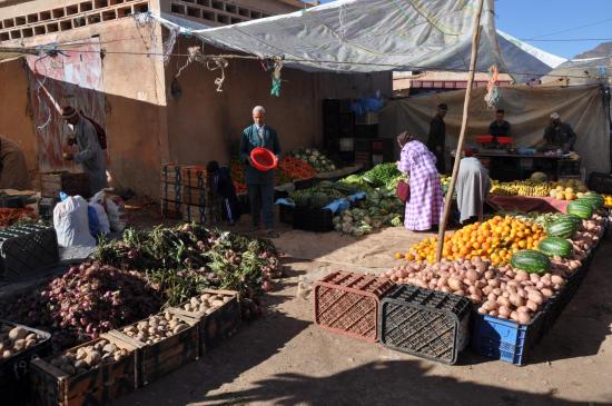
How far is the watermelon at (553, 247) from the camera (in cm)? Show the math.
Endpoints: (538, 245), (573, 249)
True span ≈ 37.7 cm
Apparent span = √((573 - 538)² + (249 - 245)²) = 35 px
Focal length ≈ 490 px
Depth = focal length × true span / apparent span = 490 × 37.7 / 35 = 527.8 cm
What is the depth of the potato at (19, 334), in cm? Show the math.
Endpoints: (8, 336), (28, 330)
True span ≈ 15.4 cm
Apparent span = √((28 - 8)² + (336 - 330)²) = 21 px
Depth = focal length × true span / apparent span = 490 × 15.4 / 21 = 359.3 cm
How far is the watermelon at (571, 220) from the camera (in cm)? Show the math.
Endpoints: (561, 216), (580, 227)
True span ≈ 27.0 cm
Apparent span = √((580 - 561)² + (227 - 216)²) = 22 px
Depth = focal length × true span / apparent span = 490 × 27.0 / 22 = 601.4 cm
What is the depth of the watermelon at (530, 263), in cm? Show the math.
Endpoints: (510, 259), (551, 264)
True span ≈ 39.7 cm
Apparent span = √((551 - 510)² + (264 - 259)²) = 41 px
Depth = focal length × true span / apparent span = 490 × 39.7 / 41 = 474.5 cm
